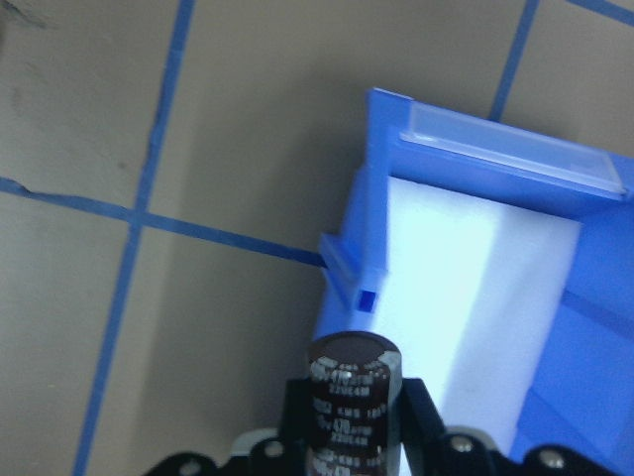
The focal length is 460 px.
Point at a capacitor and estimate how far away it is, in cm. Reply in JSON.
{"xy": [355, 366], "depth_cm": 13.7}
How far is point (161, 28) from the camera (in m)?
0.31
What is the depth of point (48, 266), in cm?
33.2
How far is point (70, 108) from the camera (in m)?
0.31
